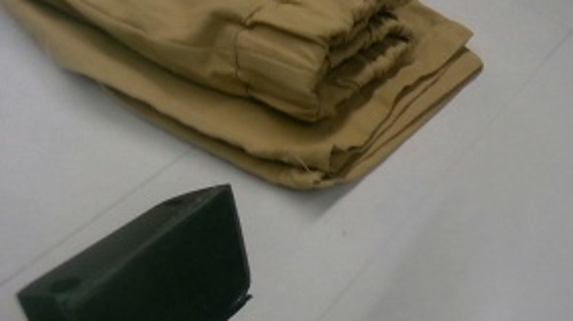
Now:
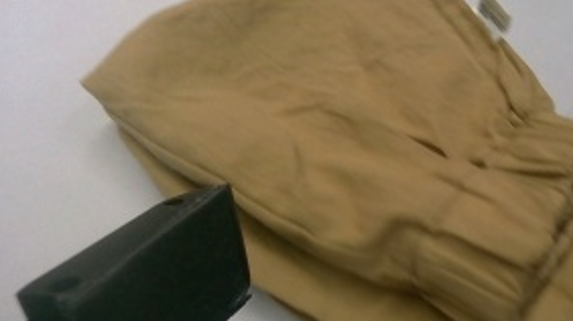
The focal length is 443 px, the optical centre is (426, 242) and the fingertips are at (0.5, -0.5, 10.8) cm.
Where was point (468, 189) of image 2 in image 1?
[284, 1]
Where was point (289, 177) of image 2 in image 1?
out of view
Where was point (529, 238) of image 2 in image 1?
[325, 22]
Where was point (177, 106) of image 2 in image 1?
out of view
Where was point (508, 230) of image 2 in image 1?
[309, 17]
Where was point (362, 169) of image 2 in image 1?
out of view
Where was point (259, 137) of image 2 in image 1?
out of view
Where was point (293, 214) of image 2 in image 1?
[128, 17]
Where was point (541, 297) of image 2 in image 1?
[362, 106]
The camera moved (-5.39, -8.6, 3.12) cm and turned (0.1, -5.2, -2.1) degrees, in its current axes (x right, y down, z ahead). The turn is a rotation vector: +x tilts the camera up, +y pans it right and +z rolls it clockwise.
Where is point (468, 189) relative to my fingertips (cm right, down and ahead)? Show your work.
Same point in image 1: (284, 1)
Lens distortion: small
Without the rotation = (284, 1) rotated by (-0.1, 5.2, 2.1) degrees = (336, 3)
Disparity in y = 3 − 189 = -186 px
Pixels from centre = 3 − 242 = -239 px
Depth = (focal length × move down − pixels from centre × move ahead) / disparity = (443 × (-8.6) − (-239) × 3.12) / (-186) = (-3809.8 − (-745.68)) / (-186) = -3064.12 / (-186) = 16.5 cm
Right of the camera = (x − centre x) × depth / focal length = (468 − 426) × 16.5 / 443 = 1.6 cm
Down from the camera = (y − centre y) × depth / focal length = (189 − 242) × 16.5 / 443 = -2.0 cm
From the fingertips = (right, down, depth) − fingertips = (1.6, -2.0, 16.5) − (0.5, -0.5, 10.8) = (1.1, -1.5, 5.7) cm
Is that point where the fingertips would close? no
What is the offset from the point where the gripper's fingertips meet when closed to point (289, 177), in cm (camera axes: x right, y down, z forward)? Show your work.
Same point in image 1: out of view, so can't triangulate
Depth by eye ≈ 16.5 cm
Right of the camera = (x − centre x) × depth / focal length = (289 − 426) × 16.5 / 443 = -5.1 cm
Down from the camera = (y − centre y) × depth / focal length = (177 − 242) × 16.5 / 443 = -2.4 cm
From the fingertips = (right, down, depth) − fingertips = (-5.1, -2.4, 16.5) − (0.5, -0.5, 10.8) = (-5.6, -1.9, 5.7) cm
Is that point where the fingertips would close? no
